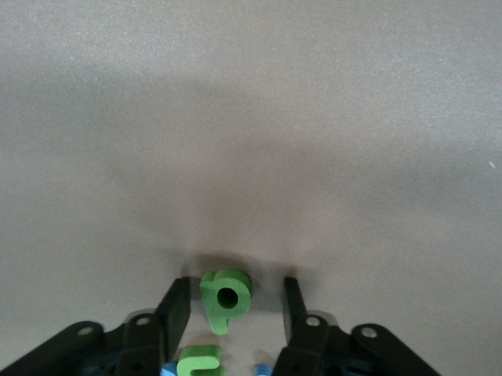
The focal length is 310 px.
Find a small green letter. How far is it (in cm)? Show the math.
Position in the image: (225, 289)
Edges: (205, 304), (250, 298)
Size in the image = sqrt((250 - 205)^2 + (304 - 298)^2) = 45 px
Physical size: about 2.3 cm
Depth = focal length * physical size / size in the image = 310 * 2.3 / 45 = 15.8 cm
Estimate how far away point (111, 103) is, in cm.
13.2
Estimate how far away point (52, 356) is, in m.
0.09
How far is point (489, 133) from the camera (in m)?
0.13
